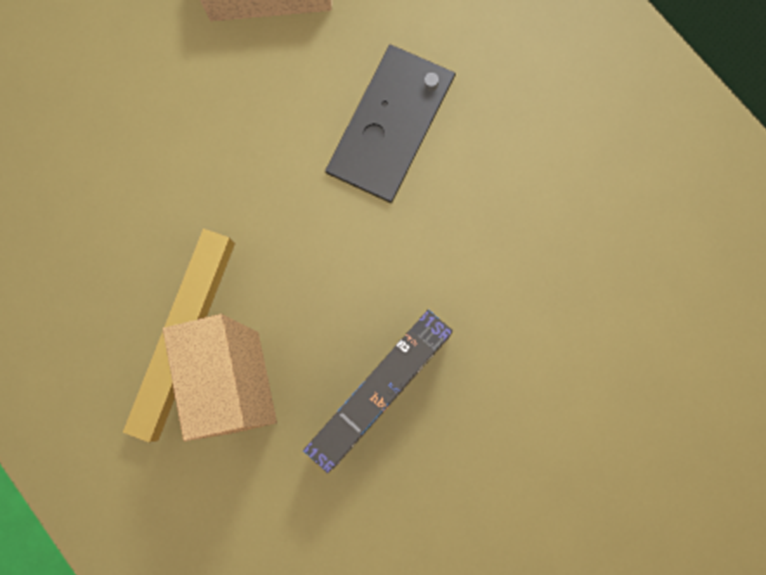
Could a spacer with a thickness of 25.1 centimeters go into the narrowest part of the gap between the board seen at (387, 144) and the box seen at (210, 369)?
No.

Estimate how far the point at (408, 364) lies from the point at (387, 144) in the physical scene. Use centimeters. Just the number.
22.7

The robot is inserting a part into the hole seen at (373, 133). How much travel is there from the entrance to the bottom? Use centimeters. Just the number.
0.5

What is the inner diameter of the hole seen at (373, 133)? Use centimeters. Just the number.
2.1

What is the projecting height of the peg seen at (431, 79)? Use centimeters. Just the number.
1.2

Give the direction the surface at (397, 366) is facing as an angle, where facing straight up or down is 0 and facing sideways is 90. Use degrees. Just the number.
0

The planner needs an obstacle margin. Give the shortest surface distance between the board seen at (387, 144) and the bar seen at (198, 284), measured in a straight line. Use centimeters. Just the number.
11.3

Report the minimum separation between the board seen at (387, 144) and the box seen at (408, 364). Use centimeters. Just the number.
11.8

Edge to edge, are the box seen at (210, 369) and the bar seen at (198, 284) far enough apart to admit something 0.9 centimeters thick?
Yes.

